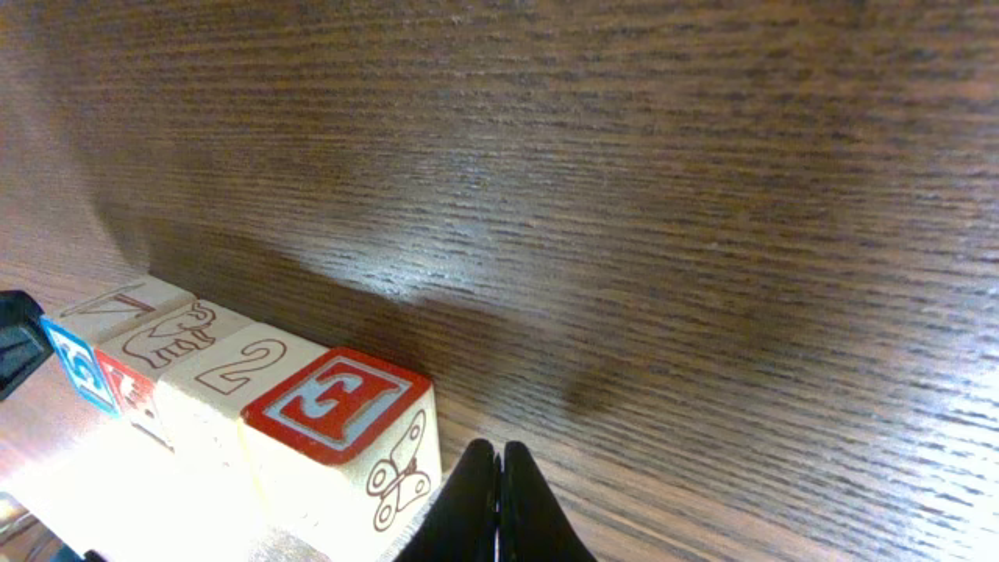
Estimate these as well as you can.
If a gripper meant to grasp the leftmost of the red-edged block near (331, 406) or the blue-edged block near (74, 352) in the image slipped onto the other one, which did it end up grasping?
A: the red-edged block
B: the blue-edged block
A
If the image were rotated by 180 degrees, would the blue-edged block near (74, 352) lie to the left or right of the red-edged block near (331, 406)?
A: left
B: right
B
